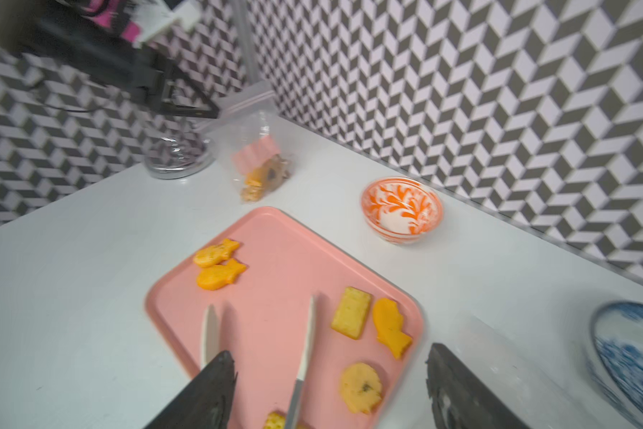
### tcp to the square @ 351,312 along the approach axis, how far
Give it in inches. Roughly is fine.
6 inches

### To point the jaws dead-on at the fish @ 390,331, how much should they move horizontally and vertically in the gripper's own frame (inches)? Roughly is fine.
right by 3 inches, then down by 6 inches

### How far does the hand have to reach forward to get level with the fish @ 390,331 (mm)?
136 millimetres

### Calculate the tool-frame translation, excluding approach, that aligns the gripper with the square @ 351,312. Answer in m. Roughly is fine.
right by 0.04 metres, then down by 0.14 metres

